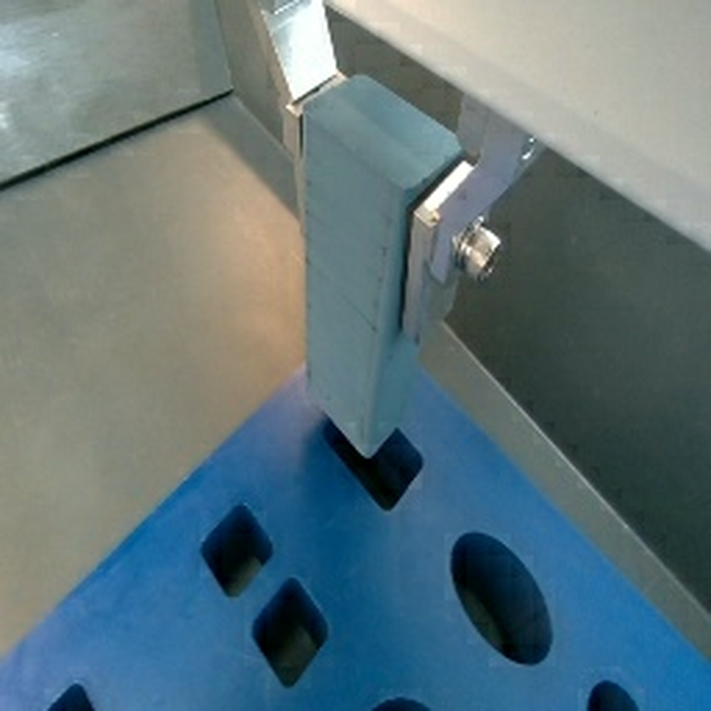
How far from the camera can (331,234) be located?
0.126 meters

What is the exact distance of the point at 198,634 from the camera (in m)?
0.159

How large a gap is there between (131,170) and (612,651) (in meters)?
0.392

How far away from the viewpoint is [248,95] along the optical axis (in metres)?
0.402

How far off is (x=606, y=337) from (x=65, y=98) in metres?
0.413

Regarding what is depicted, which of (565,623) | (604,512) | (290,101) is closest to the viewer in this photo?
(290,101)

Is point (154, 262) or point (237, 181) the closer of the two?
point (154, 262)

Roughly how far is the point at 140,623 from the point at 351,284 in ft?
0.401

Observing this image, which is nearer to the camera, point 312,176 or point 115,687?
point 312,176

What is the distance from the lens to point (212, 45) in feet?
1.327

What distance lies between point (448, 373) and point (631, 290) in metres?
0.108

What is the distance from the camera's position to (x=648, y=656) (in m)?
0.169

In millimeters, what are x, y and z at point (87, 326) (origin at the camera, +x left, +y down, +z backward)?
(168, -14, -278)

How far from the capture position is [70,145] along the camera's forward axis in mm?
348

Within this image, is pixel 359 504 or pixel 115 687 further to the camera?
pixel 359 504

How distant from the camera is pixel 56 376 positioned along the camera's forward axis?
0.849 ft

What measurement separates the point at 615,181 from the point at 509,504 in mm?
148

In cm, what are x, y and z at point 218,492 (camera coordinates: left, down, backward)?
(5.5, 4.4, -18.4)

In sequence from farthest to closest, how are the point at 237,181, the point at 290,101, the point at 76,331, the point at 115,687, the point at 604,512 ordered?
1. the point at 237,181
2. the point at 76,331
3. the point at 604,512
4. the point at 115,687
5. the point at 290,101

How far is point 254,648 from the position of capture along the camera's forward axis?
0.518 feet

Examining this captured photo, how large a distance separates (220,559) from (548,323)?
0.670 feet

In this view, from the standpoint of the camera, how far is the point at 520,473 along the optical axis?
0.202 metres

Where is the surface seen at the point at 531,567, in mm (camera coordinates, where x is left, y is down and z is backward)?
(-78, 67, -181)
